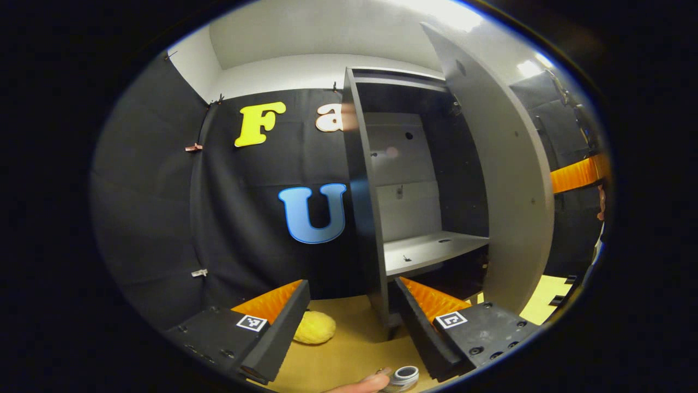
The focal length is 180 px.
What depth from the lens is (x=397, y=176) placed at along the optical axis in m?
0.686

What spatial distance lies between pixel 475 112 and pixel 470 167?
209 millimetres

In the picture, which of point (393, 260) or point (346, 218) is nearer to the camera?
point (393, 260)

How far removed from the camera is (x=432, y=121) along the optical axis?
0.630 m

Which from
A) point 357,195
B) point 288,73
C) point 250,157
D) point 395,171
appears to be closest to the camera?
point 357,195

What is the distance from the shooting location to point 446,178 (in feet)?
2.043

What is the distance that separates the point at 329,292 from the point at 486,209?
2.722 ft

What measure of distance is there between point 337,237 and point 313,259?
0.574 ft

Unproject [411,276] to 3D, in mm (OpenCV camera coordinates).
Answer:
(274, 377, 638)

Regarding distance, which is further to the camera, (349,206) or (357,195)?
(349,206)

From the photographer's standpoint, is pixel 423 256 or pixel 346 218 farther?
pixel 346 218

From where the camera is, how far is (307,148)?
0.852 meters

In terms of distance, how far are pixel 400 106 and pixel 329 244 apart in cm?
78.4

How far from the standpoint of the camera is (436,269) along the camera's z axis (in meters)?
0.649

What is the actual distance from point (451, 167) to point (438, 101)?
31.1cm

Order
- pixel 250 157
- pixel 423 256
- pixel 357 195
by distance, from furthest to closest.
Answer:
pixel 250 157, pixel 357 195, pixel 423 256

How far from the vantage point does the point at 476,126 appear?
38.5 cm

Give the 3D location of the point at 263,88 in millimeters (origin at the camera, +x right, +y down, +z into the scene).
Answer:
(-566, -839, 859)

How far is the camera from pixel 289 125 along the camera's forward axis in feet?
2.785

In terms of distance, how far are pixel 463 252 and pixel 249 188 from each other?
924 mm

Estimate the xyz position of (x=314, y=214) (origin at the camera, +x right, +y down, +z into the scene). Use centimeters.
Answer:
(-15.5, 9.0, 81.7)

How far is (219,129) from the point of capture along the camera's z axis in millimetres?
756

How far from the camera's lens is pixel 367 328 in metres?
0.473
